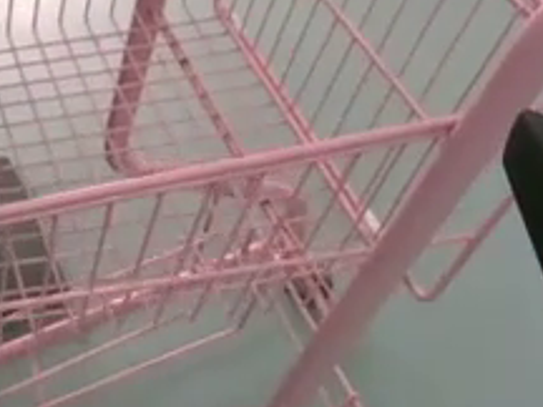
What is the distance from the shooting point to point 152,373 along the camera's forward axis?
1155 millimetres

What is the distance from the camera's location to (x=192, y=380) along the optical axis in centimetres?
116.1

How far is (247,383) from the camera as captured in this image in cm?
117.5

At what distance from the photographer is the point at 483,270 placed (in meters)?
1.399

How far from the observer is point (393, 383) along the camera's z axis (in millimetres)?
1259
